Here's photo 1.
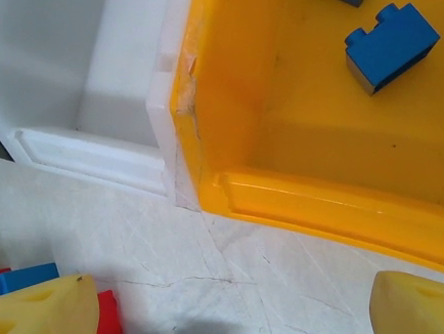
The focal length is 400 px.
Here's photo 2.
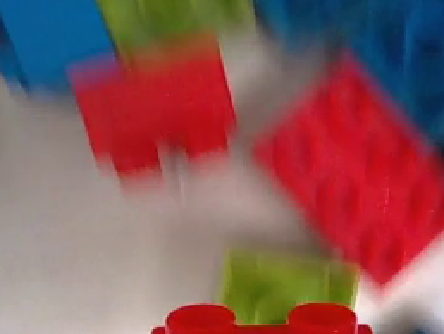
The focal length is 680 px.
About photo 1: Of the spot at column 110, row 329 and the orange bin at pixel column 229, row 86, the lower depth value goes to the orange bin at pixel column 229, row 86.
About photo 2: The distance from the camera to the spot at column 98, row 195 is 17 cm.
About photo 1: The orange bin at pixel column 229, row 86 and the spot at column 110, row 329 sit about 15 cm from each other.
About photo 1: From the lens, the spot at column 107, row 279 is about 24 cm away.
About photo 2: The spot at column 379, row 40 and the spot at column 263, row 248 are 6 cm apart.
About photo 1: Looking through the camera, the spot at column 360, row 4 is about 20 cm away.
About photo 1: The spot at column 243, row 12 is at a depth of 16 cm.
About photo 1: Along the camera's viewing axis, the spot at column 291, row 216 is 17 cm out.
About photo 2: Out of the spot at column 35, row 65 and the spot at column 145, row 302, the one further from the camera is the spot at column 145, row 302.
